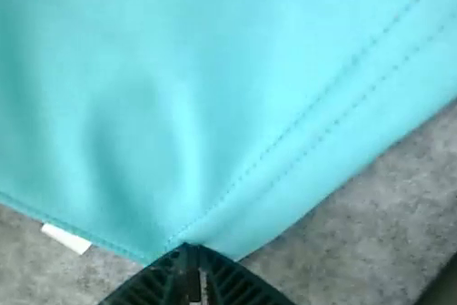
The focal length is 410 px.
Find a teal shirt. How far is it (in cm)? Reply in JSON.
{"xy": [149, 99], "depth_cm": 11.3}
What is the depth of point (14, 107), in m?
0.115
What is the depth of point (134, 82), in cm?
11.1
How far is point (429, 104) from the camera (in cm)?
10.7
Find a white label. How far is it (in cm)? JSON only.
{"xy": [65, 238], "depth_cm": 12.9}
